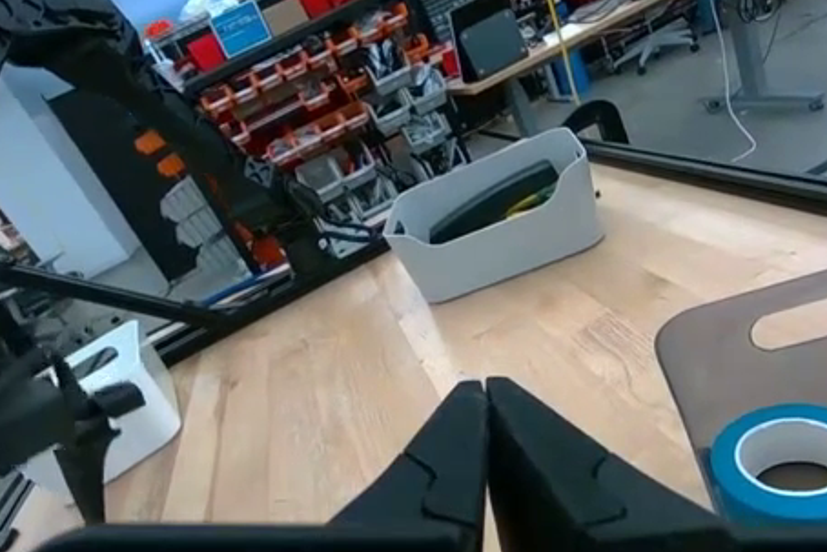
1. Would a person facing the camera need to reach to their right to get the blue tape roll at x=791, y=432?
no
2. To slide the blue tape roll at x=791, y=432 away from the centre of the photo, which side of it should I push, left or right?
left
